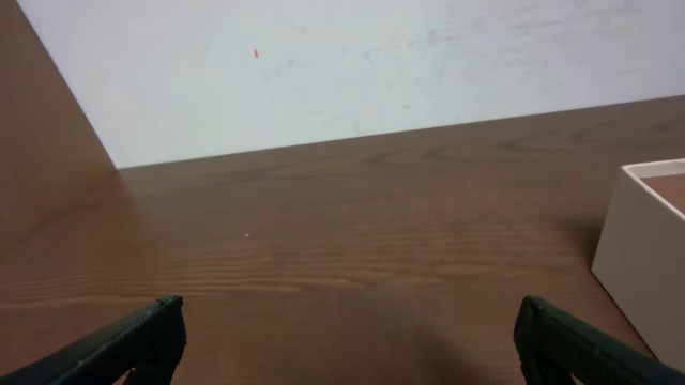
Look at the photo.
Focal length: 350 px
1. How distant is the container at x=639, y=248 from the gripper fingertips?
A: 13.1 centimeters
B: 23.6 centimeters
B
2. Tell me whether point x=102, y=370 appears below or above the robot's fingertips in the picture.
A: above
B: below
B
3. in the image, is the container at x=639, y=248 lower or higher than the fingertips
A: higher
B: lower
A
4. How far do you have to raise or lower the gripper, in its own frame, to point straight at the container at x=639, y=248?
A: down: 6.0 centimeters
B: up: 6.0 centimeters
A
